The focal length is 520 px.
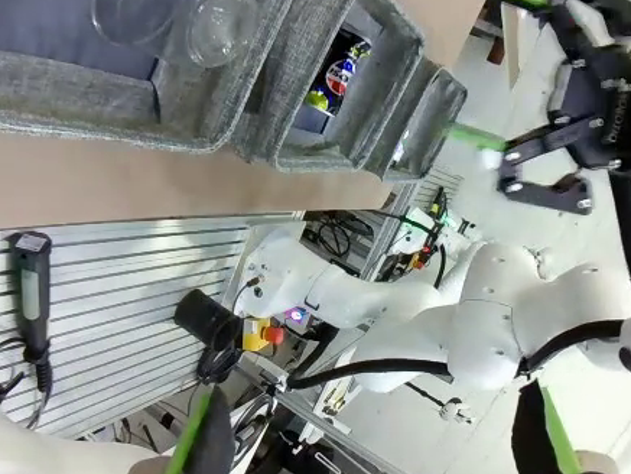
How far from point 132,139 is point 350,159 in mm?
454

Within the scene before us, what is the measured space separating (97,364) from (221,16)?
2.016ft

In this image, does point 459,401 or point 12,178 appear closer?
point 12,178

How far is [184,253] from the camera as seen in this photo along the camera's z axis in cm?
88.1

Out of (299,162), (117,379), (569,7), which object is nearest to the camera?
(569,7)

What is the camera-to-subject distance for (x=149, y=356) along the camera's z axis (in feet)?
3.10

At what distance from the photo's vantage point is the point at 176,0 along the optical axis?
402 millimetres

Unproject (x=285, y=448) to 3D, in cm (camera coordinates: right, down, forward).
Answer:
(-22.7, 149.2, 349.9)

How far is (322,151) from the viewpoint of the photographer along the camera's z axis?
0.74 meters

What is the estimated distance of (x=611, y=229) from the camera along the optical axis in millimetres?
3234

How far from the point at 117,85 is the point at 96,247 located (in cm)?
34.8

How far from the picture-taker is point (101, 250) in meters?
0.69

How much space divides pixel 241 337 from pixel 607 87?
3.326ft

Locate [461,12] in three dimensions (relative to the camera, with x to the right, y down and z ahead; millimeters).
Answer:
(298, -473, 1000)

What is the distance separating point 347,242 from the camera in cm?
261.0

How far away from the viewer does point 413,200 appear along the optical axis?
2177 mm

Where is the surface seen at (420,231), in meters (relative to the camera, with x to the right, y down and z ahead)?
(0.451, -0.023, 2.213)

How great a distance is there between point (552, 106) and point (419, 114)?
81.1cm

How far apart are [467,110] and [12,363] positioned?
3577 millimetres

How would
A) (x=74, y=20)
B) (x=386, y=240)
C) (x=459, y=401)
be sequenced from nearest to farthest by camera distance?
(x=74, y=20) < (x=386, y=240) < (x=459, y=401)

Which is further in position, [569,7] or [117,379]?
[117,379]

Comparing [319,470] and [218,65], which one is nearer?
[218,65]

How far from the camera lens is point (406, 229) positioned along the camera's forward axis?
7.113ft
